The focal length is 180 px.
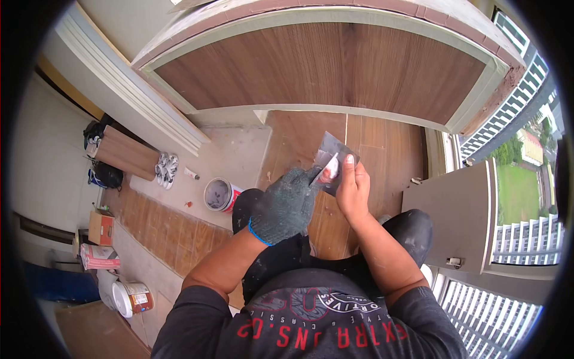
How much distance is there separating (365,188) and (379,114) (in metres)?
0.150

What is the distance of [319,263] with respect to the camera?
1.462 feet

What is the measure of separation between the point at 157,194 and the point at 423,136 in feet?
6.252

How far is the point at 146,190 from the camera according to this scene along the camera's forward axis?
1.239 m

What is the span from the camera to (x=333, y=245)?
0.833 m

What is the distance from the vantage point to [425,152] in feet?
2.604

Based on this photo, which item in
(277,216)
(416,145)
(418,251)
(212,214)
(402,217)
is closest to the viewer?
(277,216)

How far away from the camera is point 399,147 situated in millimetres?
865

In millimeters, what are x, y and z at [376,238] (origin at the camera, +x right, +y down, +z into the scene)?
(168, 112, 317)

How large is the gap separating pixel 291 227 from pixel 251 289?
1.035ft

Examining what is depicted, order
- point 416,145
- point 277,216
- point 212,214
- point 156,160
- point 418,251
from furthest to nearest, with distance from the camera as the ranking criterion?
point 156,160 → point 212,214 → point 416,145 → point 418,251 → point 277,216

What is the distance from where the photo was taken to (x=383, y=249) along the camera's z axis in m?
0.312

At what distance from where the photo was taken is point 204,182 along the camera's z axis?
108.1cm

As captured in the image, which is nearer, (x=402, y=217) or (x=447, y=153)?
(x=402, y=217)

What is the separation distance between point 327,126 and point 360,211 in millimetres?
312

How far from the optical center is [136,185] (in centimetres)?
132.1

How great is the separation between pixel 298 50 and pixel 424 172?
91.8 cm

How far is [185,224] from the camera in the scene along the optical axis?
106.4 cm

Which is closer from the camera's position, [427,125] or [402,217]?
[427,125]

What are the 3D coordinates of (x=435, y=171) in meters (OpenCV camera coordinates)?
(0.690, -0.047, 0.671)

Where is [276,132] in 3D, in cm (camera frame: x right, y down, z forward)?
(-8.5, -29.2, 106.3)

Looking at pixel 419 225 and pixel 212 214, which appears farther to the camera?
pixel 212 214

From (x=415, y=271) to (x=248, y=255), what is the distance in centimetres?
34.2
